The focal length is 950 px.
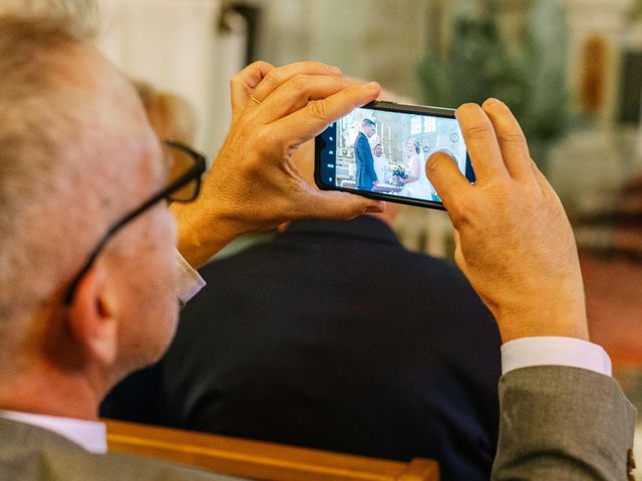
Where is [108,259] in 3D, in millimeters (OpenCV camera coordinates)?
(-162, 14, 724)

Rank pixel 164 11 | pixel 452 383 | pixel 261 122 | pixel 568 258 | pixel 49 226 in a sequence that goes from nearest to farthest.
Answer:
pixel 49 226 → pixel 568 258 → pixel 261 122 → pixel 452 383 → pixel 164 11

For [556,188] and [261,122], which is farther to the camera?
[556,188]

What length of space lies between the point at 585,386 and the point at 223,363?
2.94ft

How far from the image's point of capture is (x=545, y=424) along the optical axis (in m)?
0.77

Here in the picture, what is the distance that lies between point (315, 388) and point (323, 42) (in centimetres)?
310

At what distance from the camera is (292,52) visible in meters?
4.48

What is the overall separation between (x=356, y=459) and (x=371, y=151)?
42cm

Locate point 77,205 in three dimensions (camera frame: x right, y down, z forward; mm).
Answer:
(-176, -25, 686)

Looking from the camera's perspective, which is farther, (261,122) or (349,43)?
(349,43)

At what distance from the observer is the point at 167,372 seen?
1.70m

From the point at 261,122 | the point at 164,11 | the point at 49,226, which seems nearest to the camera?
the point at 49,226

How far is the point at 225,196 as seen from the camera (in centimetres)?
113

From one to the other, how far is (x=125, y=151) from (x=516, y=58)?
12.3 ft

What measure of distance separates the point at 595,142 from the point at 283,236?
118 inches

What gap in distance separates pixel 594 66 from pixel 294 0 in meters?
1.42

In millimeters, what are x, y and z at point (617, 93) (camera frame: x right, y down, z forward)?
(1359, -674, 4348)

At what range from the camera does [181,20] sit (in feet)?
13.6

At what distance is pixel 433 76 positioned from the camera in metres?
4.28

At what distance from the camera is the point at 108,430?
140cm

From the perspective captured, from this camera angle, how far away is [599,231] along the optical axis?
4426 millimetres

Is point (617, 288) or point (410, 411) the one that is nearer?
point (410, 411)

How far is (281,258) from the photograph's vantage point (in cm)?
168
